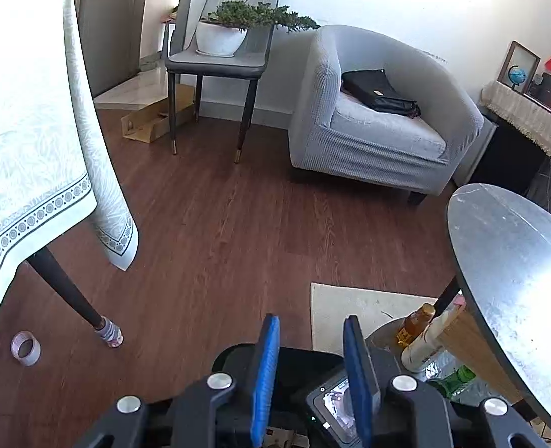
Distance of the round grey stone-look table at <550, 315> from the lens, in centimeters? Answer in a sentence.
In camera coordinates, the round grey stone-look table at <550, 315> has a depth of 22.1 cm.
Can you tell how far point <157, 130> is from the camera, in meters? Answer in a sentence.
Measured from the camera, point <157, 130> is 1.388 m away.
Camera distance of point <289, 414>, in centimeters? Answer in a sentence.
The distance between the lens and point <289, 414> is 57.5 cm.
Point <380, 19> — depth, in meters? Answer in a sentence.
The range from the camera to point <380, 19> is 1.264 m.
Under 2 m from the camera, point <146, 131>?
yes
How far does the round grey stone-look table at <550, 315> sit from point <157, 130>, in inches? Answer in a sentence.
Taking depth into account, point <157, 130> and the round grey stone-look table at <550, 315> are 61.5 in apart.
